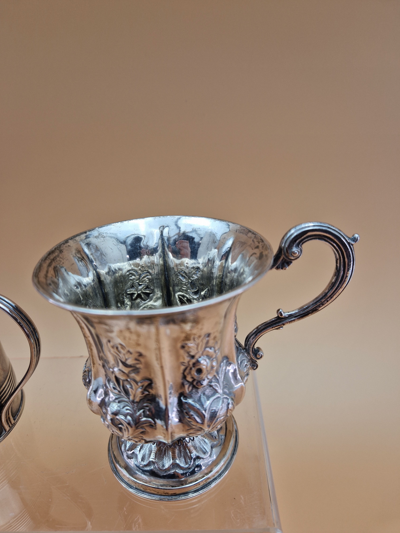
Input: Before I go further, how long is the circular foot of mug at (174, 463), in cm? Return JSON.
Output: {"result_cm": 5.4}
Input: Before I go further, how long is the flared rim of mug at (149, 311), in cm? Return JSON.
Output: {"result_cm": 8.1}
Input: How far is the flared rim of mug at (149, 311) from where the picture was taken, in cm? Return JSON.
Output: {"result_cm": 19.8}
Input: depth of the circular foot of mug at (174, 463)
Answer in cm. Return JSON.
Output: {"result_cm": 25.6}
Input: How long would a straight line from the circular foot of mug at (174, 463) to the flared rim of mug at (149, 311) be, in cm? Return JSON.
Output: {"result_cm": 9.2}
